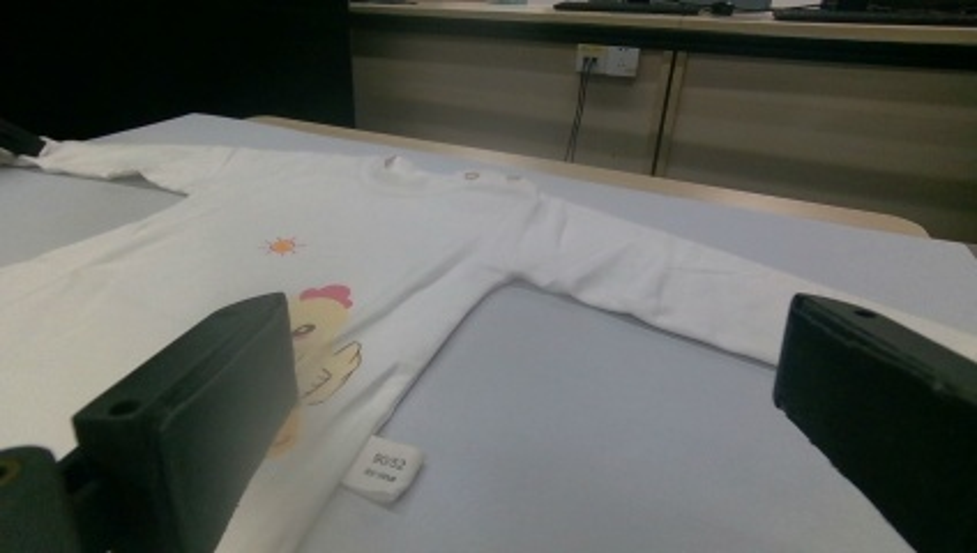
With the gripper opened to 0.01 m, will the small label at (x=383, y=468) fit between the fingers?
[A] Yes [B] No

[B] No

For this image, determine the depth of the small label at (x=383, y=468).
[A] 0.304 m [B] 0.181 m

[B] 0.181 m

